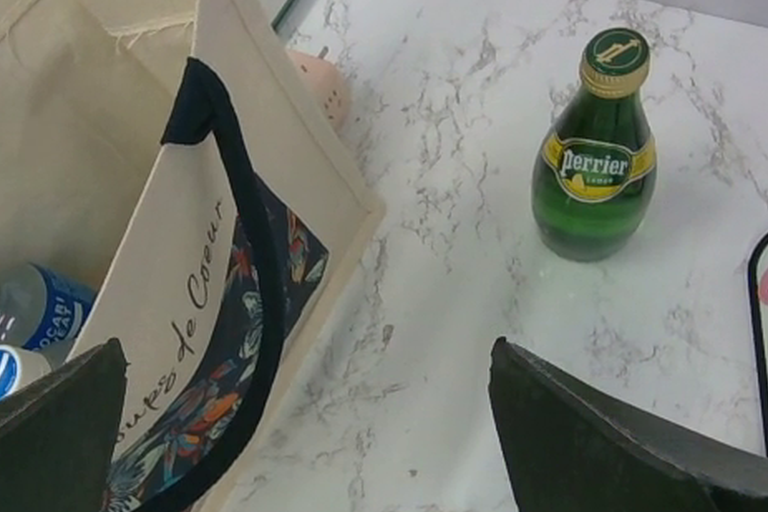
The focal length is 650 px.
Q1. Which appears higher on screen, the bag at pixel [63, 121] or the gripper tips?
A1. the bag at pixel [63, 121]

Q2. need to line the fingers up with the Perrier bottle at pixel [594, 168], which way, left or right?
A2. right

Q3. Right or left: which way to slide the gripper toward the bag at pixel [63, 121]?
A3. left

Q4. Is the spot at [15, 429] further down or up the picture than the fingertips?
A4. down

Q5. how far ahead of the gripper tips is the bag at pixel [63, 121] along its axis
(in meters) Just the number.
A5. 0.233

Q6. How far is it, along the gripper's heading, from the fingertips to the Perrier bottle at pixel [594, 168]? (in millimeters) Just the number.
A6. 173

